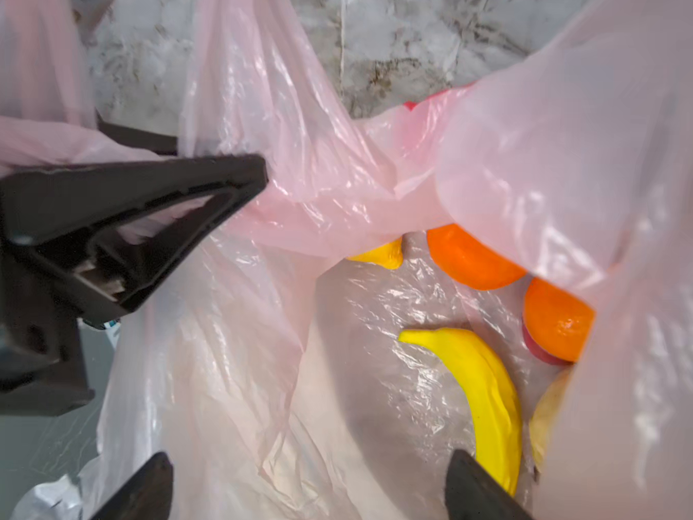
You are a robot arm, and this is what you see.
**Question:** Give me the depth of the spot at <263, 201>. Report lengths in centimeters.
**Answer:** It's roughly 14cm from the lens.

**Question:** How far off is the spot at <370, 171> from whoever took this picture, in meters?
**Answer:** Its depth is about 0.13m.

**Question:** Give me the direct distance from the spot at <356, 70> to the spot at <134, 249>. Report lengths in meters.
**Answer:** Around 0.25m.

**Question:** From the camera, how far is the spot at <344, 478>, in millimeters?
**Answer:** Roughly 287mm.

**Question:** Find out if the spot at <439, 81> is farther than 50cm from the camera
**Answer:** No

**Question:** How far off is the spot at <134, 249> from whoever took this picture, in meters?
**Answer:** 0.13m from the camera.

